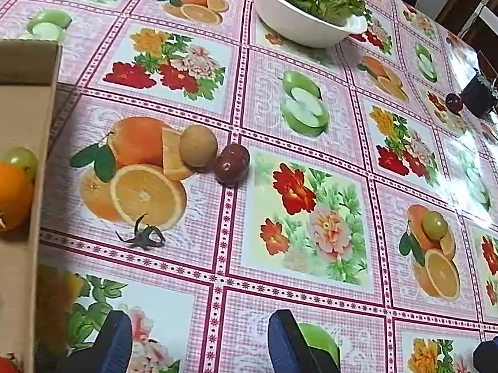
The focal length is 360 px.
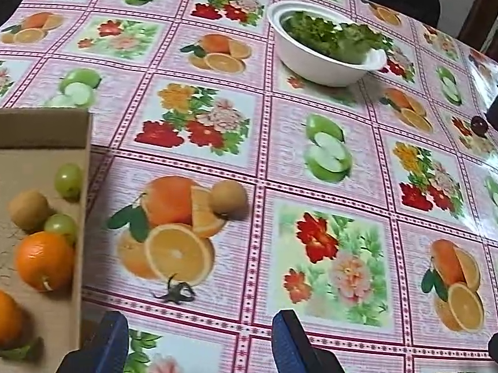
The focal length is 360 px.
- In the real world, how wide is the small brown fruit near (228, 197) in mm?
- 27mm.
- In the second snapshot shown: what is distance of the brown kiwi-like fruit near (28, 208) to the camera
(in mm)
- 211mm.
